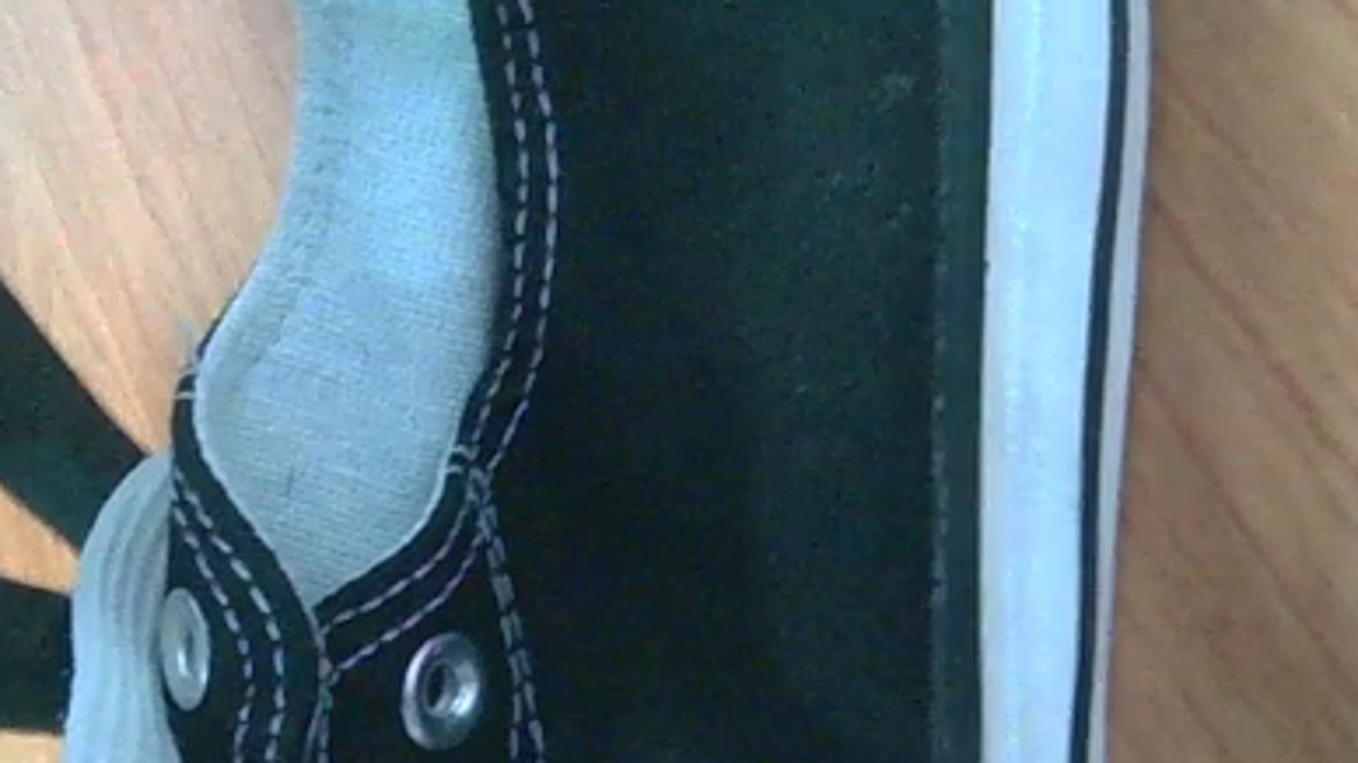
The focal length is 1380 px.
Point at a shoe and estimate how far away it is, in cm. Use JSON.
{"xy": [621, 533], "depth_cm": 11.8}
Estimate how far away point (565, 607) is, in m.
0.12
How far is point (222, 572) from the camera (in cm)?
11.2
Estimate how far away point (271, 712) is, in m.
0.11
